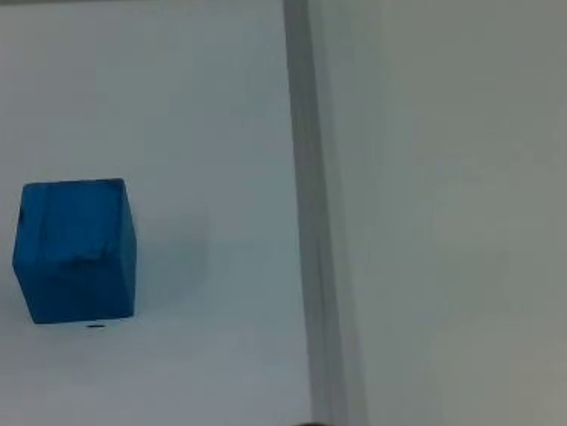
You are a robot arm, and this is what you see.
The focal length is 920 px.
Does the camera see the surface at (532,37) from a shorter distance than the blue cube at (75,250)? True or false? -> False.
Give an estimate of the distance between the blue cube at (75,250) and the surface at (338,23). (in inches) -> Estimated: 10.9 in.
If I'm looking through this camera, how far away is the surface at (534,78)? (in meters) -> Maybe 0.571 m.
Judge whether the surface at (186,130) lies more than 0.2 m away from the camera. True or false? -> True.
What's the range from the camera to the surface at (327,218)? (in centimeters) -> Maybe 49.7 cm.
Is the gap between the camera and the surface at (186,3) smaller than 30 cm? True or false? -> False.
